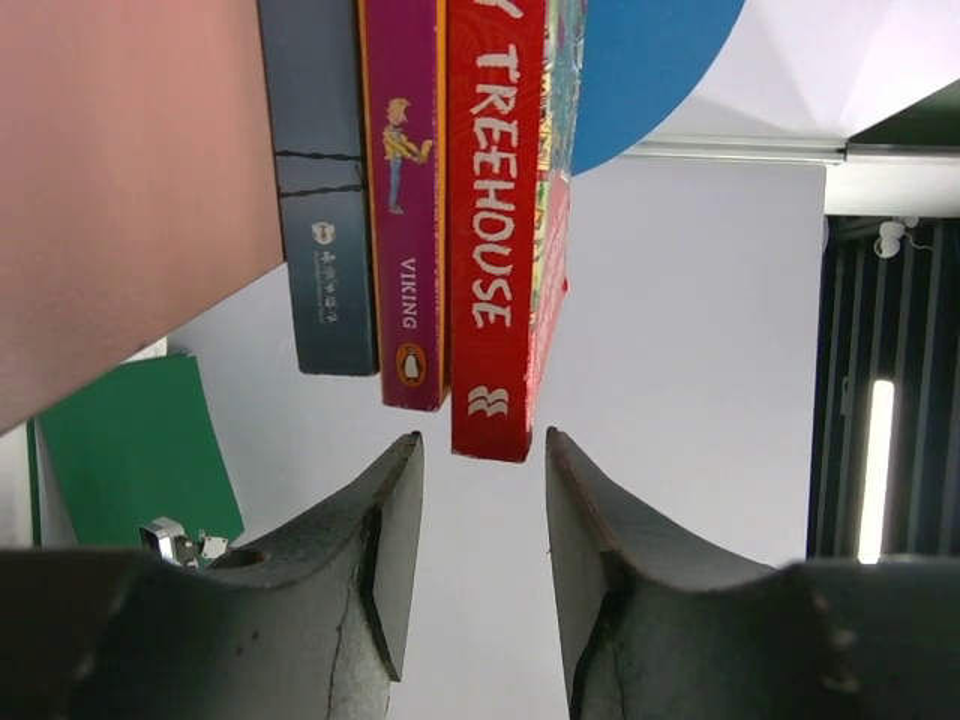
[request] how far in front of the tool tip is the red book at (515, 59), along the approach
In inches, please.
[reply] Close to 0.6 in.
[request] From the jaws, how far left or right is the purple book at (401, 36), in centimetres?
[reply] 1.2 cm to the left, approximately.
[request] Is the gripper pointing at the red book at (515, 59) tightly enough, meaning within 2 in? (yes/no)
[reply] no
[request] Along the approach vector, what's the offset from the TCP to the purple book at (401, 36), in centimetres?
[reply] Around 1.7 cm forward.
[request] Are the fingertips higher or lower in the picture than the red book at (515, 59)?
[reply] In the picture, the fingertips appear lower than the red book at (515, 59).
